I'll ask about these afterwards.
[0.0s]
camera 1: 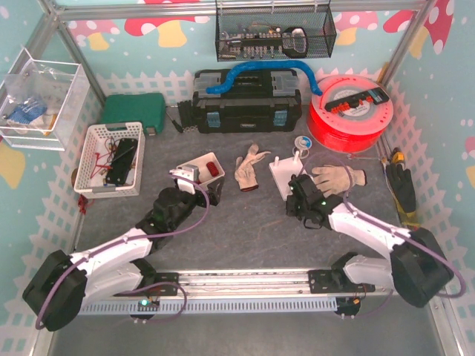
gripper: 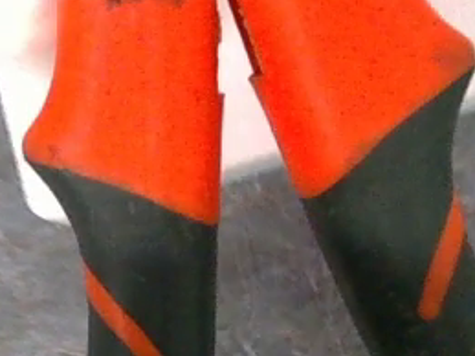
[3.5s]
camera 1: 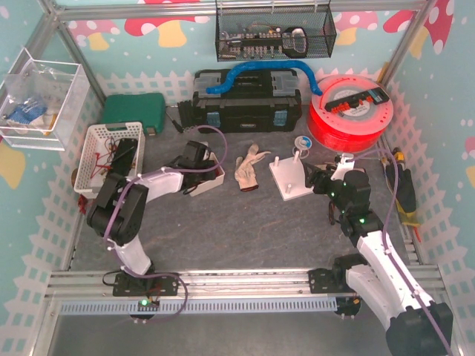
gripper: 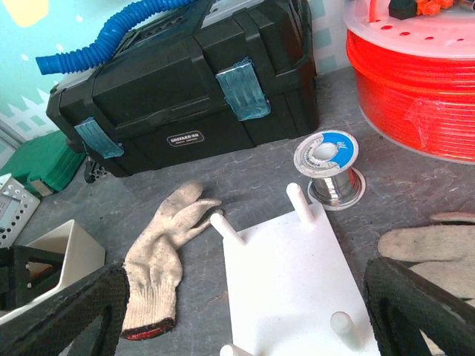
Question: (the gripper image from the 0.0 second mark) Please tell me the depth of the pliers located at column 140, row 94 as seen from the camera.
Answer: 7.3 centimeters

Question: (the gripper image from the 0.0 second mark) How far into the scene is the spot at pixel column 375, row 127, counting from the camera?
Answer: 7.6 centimeters

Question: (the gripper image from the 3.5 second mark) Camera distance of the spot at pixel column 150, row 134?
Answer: 43.2 centimeters

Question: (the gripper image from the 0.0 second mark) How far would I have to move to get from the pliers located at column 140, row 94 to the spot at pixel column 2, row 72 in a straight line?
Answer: 7.1 centimeters

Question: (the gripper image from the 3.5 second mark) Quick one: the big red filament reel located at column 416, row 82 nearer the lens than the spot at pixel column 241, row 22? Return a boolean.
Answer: true

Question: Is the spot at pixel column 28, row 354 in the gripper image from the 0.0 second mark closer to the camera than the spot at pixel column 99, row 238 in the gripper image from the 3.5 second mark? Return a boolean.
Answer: true

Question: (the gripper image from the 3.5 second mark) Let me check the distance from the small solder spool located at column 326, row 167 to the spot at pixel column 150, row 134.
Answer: 27.0 centimeters

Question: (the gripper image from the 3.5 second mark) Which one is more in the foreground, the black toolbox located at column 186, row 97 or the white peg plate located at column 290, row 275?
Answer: the white peg plate

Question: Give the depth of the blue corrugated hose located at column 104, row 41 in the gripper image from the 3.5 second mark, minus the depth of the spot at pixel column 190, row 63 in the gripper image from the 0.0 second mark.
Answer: 32.6 centimeters

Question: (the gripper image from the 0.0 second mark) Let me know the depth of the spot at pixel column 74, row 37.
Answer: 7.5 centimeters

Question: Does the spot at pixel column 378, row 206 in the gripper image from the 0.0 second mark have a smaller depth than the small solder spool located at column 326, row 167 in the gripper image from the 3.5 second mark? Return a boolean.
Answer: true

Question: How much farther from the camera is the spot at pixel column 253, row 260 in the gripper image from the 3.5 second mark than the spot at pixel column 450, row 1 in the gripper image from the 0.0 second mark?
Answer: 16.7 centimeters

